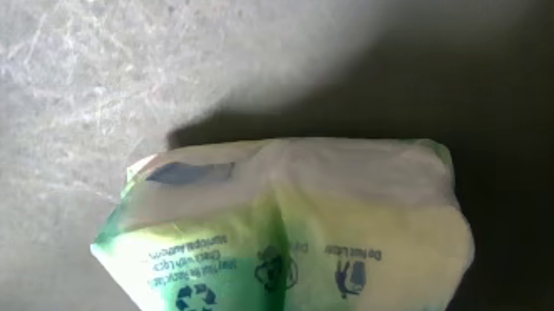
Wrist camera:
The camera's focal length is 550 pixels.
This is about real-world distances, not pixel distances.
**Question:** From point (20, 275), how far is point (526, 149)?
**Answer:** 9.7 centimeters

**Question:** From this vantage point, how far off is point (4, 12)?
**Answer:** 8.5 centimeters

**Question:** the depth at point (57, 286)?
**Answer:** 10.8 centimeters

**Question:** i need the depth for point (123, 169)
**Answer:** 9.5 centimeters

